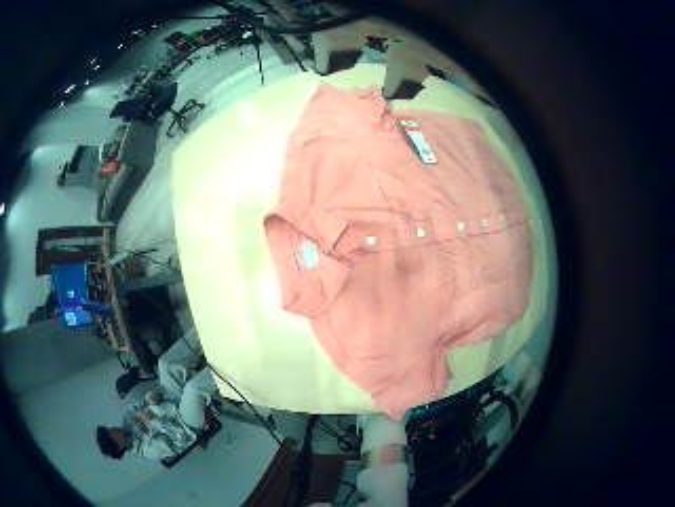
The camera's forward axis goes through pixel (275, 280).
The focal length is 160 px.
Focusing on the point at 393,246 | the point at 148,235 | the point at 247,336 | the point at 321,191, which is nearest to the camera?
the point at 393,246

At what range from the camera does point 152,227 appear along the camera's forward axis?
1692mm

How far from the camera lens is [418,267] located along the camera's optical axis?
178 mm

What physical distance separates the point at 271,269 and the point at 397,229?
0.669ft

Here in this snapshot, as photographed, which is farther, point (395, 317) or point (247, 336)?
point (247, 336)

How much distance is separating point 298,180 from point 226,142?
0.22 meters

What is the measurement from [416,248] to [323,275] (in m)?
0.14

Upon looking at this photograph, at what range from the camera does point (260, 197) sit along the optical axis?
0.849 feet

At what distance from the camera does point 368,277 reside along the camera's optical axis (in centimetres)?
21.0

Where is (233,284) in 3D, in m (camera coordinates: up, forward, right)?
(-0.006, 0.308, -0.085)

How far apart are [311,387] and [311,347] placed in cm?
9.4

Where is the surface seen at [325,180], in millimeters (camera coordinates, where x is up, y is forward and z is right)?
(153, 208, 76)

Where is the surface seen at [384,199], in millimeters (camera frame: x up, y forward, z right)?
(112, 173, 149)

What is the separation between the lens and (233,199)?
282 mm

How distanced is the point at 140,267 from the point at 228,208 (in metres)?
2.46

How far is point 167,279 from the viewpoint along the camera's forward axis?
0.96 meters

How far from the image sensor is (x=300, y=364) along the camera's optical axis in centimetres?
27.2

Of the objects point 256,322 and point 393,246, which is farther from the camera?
point 256,322

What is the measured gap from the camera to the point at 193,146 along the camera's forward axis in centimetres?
31.6

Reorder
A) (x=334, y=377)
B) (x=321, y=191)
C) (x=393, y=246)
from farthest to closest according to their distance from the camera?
(x=334, y=377) → (x=321, y=191) → (x=393, y=246)

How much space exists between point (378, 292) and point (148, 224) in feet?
8.50

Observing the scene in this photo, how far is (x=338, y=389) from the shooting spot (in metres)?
0.25
